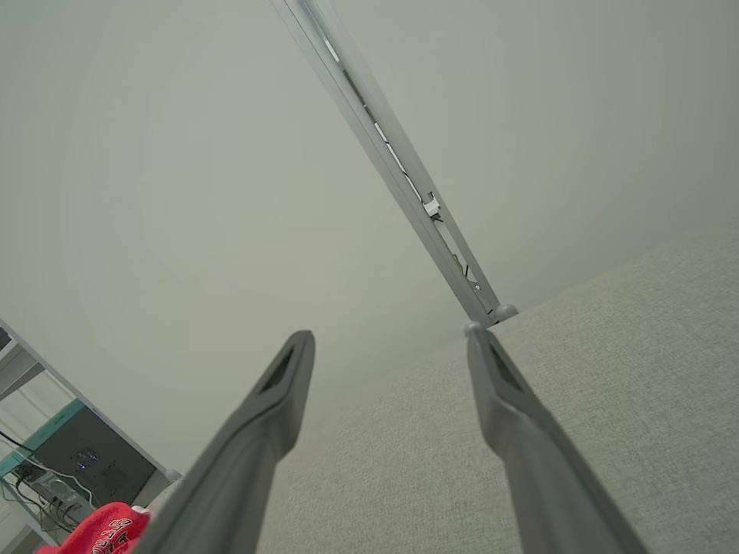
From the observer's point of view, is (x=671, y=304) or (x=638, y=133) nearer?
(x=671, y=304)

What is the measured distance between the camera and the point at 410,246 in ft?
2.33

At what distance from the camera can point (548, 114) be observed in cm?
60.2

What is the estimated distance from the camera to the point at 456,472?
273 mm

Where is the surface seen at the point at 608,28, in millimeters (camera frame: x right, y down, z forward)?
(348, -363, 549)

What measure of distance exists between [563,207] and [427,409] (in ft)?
1.53

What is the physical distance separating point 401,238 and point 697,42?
527 mm

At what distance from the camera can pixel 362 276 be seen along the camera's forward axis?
746 mm

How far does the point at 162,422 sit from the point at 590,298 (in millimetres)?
1030

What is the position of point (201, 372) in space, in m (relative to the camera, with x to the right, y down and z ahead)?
(-0.397, 0.227, 0.891)

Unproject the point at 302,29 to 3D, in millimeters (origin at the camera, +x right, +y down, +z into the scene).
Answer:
(-106, -394, 633)

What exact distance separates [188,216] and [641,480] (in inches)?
31.48

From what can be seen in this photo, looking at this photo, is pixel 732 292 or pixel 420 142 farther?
pixel 420 142

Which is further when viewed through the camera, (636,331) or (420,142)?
(420,142)

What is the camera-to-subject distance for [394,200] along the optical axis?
690 mm

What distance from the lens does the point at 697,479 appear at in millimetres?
177

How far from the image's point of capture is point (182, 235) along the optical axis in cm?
78.1

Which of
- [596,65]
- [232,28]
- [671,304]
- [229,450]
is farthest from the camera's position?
[232,28]

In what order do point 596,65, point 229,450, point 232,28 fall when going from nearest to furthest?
point 229,450 < point 596,65 < point 232,28

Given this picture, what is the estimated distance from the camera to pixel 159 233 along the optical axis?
78.8 centimetres

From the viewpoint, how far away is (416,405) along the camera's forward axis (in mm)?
383

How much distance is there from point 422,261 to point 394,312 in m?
0.12

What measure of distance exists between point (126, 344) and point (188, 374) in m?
0.16
